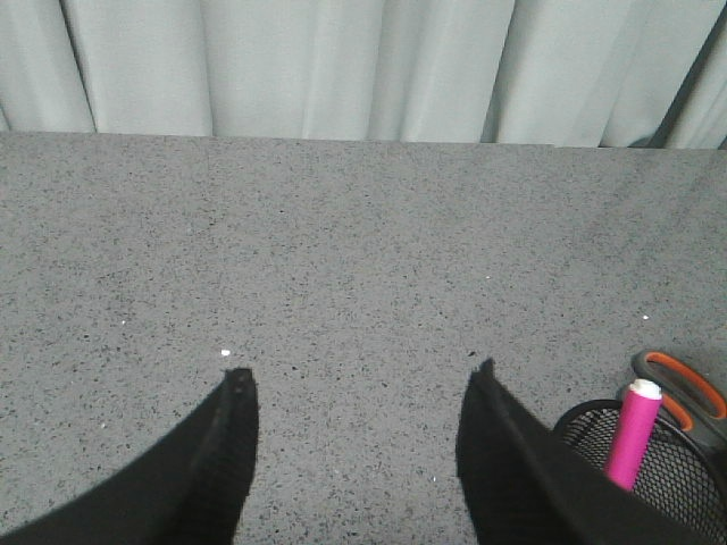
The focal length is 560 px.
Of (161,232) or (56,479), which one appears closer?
(56,479)

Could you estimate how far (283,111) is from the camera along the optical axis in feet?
1.839

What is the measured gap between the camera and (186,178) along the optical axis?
50.4 cm

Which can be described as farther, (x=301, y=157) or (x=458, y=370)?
(x=301, y=157)

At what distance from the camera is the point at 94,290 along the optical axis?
15.89 inches

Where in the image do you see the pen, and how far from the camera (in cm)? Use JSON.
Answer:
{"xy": [629, 438], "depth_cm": 27.7}

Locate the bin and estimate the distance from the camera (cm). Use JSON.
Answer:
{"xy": [581, 410], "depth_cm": 28.9}

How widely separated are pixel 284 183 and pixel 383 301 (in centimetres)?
15.8

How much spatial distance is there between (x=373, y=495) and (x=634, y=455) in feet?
0.483

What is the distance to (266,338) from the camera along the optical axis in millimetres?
400

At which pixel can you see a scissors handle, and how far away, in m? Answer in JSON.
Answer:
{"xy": [680, 379], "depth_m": 0.437}

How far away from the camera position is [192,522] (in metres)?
0.070

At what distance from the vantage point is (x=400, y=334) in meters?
0.424

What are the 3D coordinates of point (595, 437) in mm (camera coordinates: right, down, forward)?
(124, 101, 302)

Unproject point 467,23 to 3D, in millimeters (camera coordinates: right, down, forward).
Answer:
(95, -210, 521)

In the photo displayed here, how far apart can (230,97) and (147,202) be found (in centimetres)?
14.2

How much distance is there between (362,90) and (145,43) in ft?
0.650

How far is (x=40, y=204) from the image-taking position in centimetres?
45.2

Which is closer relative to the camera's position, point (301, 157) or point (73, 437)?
point (73, 437)

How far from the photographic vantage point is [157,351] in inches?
14.88
